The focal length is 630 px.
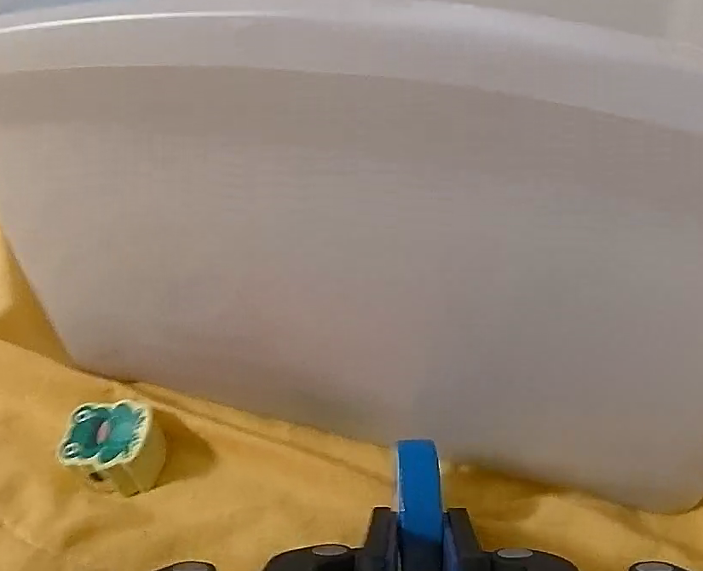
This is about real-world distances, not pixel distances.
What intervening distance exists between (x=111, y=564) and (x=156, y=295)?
3.00 inches

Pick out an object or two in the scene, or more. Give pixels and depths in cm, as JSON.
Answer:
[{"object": "translucent plastic bin", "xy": [426, 280], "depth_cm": 13.6}, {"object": "blue disc", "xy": [419, 510], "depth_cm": 12.9}]

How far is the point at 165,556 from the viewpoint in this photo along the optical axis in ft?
0.511

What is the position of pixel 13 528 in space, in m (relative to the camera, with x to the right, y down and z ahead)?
(-0.104, 0.068, 0.161)

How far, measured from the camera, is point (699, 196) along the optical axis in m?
0.098

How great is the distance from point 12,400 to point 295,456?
107 millimetres

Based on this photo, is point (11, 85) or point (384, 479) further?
point (384, 479)

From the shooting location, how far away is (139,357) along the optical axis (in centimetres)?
20.0

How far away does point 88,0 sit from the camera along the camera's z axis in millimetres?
206

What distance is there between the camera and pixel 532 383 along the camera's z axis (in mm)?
147

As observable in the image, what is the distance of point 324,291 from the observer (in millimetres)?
150

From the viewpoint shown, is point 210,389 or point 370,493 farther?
point 210,389

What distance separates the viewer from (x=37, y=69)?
0.379ft

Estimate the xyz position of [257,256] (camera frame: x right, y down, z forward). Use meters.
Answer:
(-0.022, -0.007, 0.149)

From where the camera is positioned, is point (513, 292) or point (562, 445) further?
point (562, 445)

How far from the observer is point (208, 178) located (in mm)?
136

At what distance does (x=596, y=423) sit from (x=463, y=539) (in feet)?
0.186

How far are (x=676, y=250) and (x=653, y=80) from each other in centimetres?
4.0
